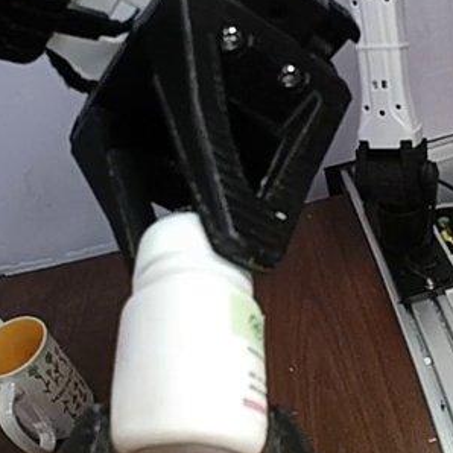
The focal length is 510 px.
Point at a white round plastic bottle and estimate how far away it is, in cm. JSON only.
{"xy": [189, 402], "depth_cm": 7.5}
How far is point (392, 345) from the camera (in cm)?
46.5
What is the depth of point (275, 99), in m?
0.14
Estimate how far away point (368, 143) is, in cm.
50.6
